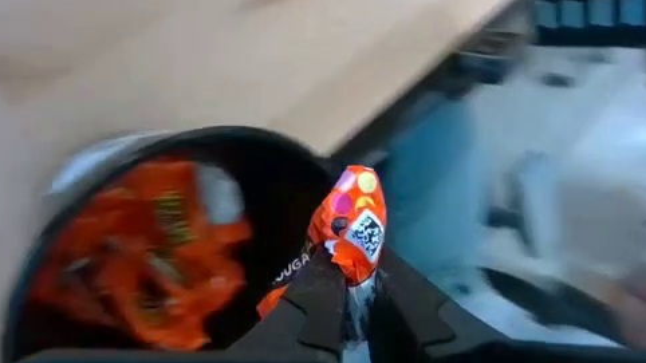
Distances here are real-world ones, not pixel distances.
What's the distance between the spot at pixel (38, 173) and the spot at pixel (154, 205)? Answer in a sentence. The 3D distance between the spot at pixel (38, 173) and the spot at pixel (154, 205) comes to 7.7 centimeters.
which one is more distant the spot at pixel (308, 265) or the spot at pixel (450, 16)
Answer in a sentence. Between the spot at pixel (308, 265) and the spot at pixel (450, 16), the one lying at greater depth is the spot at pixel (450, 16).
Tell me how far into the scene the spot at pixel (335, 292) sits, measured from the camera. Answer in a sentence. The camera sees the spot at pixel (335, 292) at a depth of 7.6 centimeters.
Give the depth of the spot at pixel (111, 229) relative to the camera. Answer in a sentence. Along the camera's viewing axis, the spot at pixel (111, 229) is 19.4 centimeters out.
